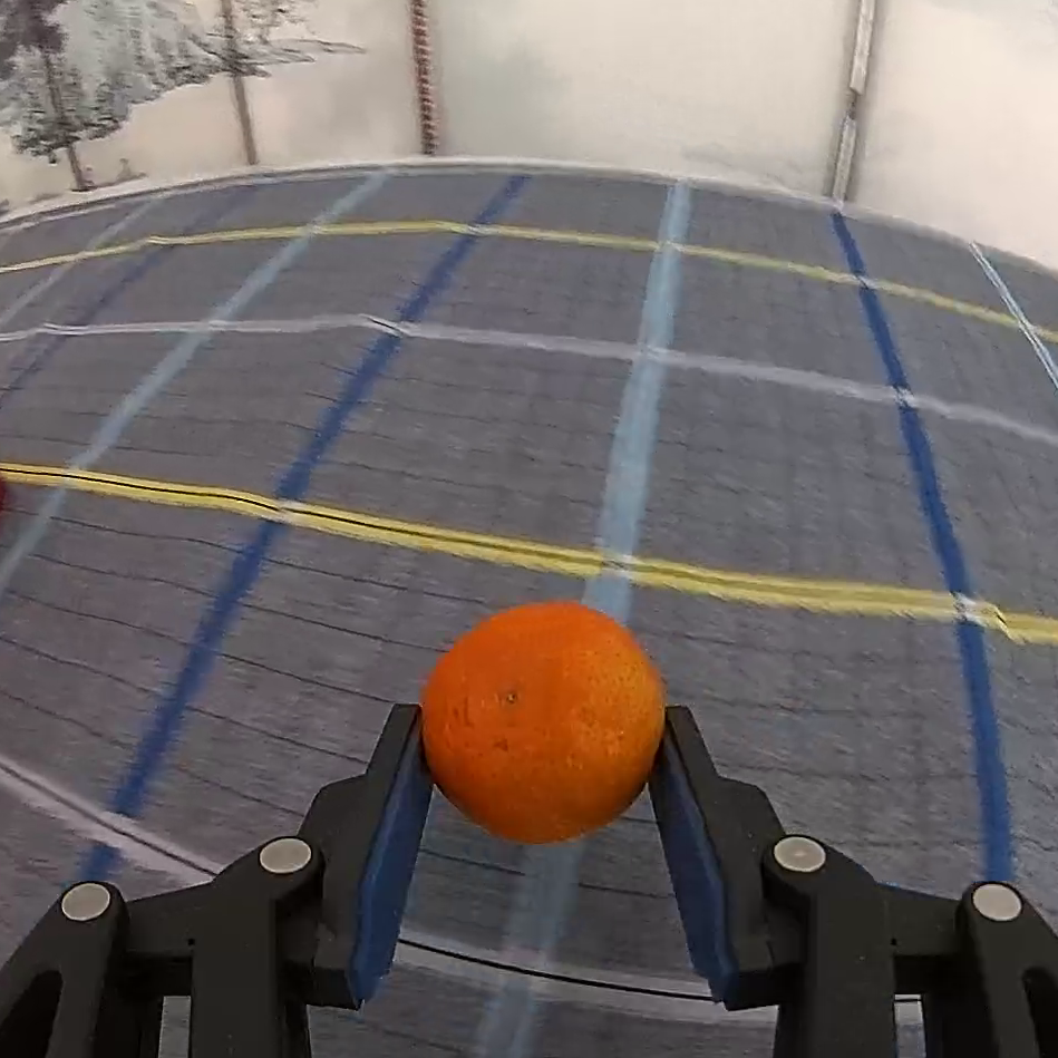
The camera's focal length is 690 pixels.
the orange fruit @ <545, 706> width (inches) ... 1.5
